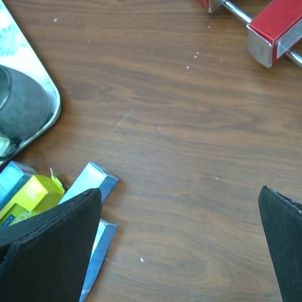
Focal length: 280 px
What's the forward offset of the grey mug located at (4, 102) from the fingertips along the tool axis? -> around 19.0cm
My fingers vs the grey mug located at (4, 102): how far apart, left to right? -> left: 22.0cm
